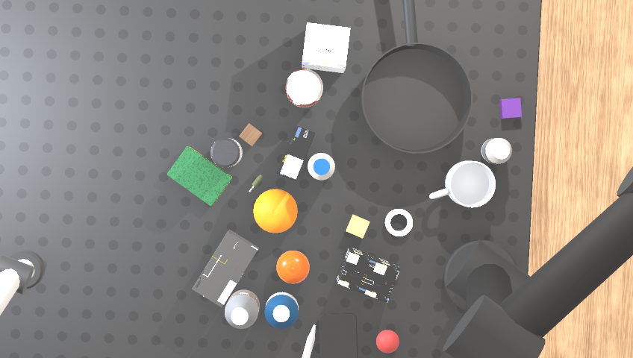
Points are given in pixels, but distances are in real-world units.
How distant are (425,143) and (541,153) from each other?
76.0cm

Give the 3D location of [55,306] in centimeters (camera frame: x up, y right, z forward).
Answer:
(-23.7, -48.4, 347.1)

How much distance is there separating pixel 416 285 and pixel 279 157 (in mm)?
347

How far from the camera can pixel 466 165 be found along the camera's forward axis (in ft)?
11.378

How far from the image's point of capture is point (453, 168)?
11.219 ft

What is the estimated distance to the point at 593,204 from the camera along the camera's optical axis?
416.8 cm

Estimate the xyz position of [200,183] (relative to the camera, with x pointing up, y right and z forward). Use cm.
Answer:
(-0.8, -21.3, 344.1)

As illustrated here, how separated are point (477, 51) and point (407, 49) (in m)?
0.129

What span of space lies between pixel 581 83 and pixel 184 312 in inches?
46.37

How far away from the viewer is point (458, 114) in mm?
3467

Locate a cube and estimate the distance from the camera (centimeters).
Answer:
(357,226), 343.9 centimeters

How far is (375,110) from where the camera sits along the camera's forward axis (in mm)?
3465

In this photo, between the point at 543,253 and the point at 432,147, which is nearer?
the point at 432,147

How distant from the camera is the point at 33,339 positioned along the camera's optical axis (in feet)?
11.389

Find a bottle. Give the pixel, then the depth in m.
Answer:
[496, 151], 3.337 m

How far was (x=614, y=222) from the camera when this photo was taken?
287.2 cm

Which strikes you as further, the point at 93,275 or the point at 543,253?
the point at 543,253

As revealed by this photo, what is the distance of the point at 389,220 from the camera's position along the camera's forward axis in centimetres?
345.4

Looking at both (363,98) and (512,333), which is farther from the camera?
(363,98)
